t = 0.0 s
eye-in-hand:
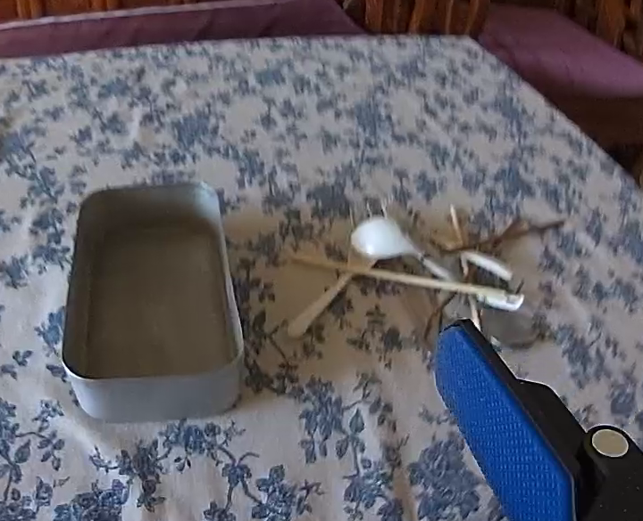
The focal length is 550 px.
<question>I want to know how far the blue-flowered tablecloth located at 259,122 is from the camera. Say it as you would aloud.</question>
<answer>sixty-eight centimetres</answer>
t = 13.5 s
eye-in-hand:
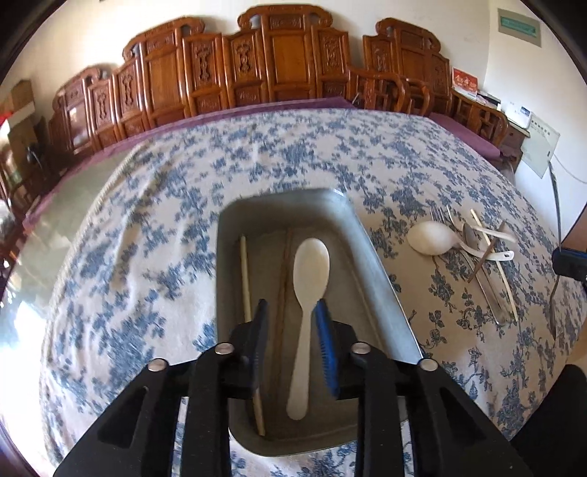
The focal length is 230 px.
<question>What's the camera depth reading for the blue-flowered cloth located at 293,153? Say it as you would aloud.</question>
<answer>thirty-eight centimetres</answer>
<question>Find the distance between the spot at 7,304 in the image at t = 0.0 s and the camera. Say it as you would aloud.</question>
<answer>forty-two centimetres</answer>
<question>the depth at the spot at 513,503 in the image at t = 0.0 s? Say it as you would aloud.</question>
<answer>nine centimetres</answer>
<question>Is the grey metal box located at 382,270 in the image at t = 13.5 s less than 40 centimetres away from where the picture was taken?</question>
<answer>yes</answer>
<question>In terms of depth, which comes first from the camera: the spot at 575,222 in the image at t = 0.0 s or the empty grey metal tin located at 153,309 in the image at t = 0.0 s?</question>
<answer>the empty grey metal tin located at 153,309 in the image at t = 0.0 s</answer>
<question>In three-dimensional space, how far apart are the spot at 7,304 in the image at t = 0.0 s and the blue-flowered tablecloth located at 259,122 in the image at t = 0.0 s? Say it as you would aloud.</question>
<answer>thirty-nine centimetres</answer>
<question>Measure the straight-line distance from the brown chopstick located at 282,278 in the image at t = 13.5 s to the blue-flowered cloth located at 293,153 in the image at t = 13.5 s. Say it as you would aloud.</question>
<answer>twenty-six centimetres</answer>
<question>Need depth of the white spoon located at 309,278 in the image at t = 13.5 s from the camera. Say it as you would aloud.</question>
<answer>twenty centimetres</answer>
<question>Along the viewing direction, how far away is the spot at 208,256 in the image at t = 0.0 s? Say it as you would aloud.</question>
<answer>forty-nine centimetres</answer>
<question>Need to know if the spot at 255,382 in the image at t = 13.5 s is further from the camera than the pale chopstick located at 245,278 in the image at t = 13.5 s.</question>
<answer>no</answer>
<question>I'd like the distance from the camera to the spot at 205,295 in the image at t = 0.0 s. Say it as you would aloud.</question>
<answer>forty-six centimetres</answer>
